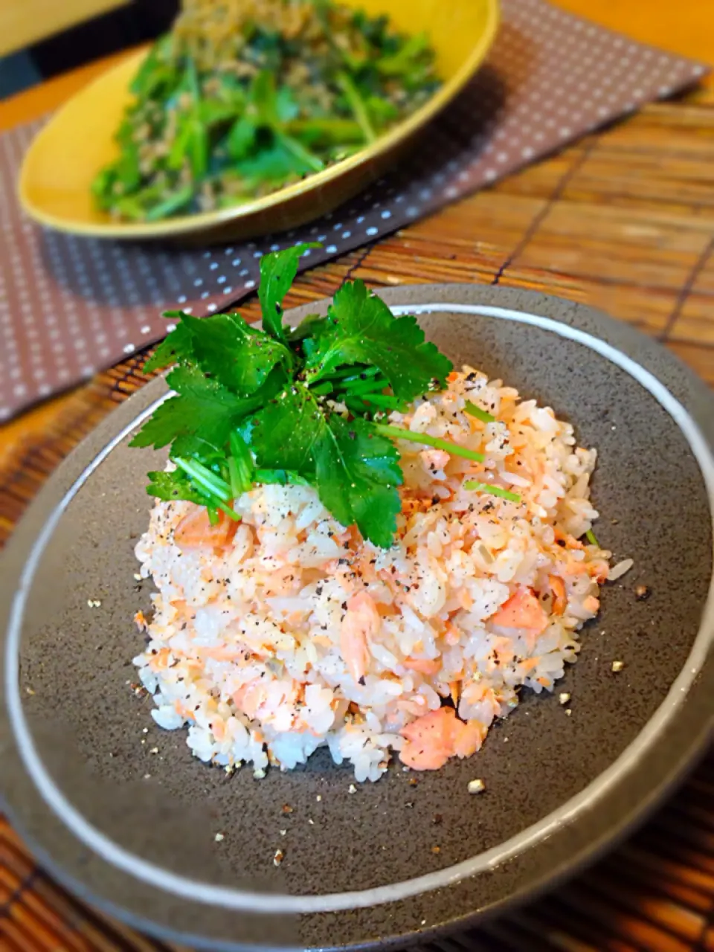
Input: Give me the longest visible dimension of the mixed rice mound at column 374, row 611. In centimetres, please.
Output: 14.5 cm
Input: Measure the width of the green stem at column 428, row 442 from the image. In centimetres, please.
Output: 0.3 cm
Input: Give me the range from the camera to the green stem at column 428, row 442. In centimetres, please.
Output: 37.4 cm
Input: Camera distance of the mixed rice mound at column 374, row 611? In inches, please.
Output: 14.6 in
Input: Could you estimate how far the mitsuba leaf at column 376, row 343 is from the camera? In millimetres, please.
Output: 368 mm
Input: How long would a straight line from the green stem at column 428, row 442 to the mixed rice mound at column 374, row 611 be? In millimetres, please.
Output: 53 mm
